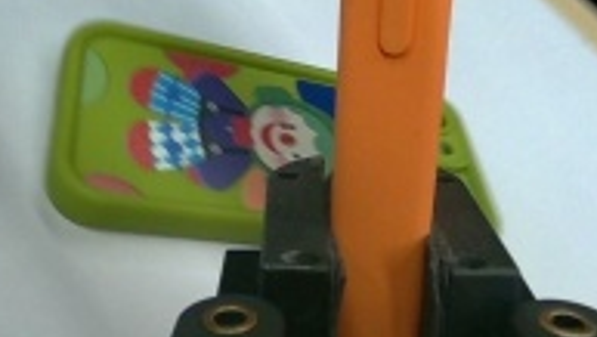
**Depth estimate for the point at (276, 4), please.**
11.5 in.

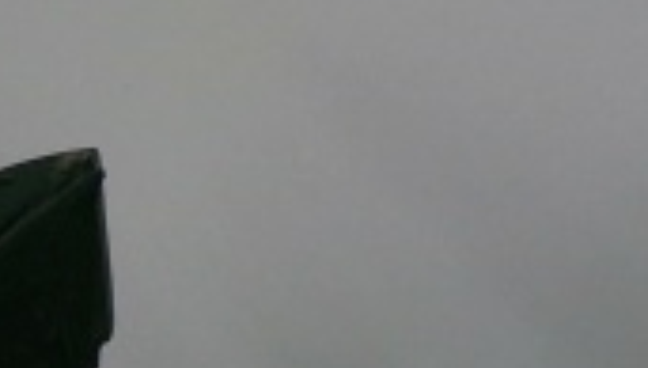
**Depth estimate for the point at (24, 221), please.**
3.0 in.

